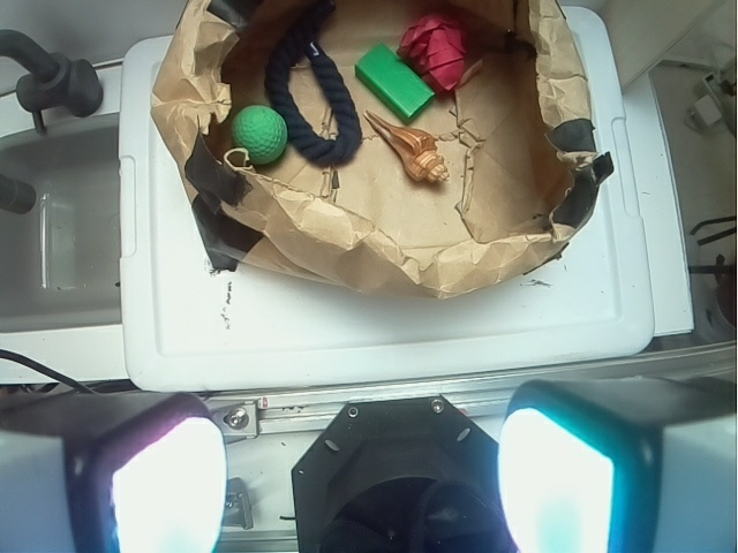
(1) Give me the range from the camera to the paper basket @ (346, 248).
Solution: approximately 17.8 centimeters
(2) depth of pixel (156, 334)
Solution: approximately 29.6 centimeters
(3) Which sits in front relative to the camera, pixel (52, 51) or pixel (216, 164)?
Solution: pixel (216, 164)
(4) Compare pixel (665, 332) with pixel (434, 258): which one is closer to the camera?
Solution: pixel (434, 258)
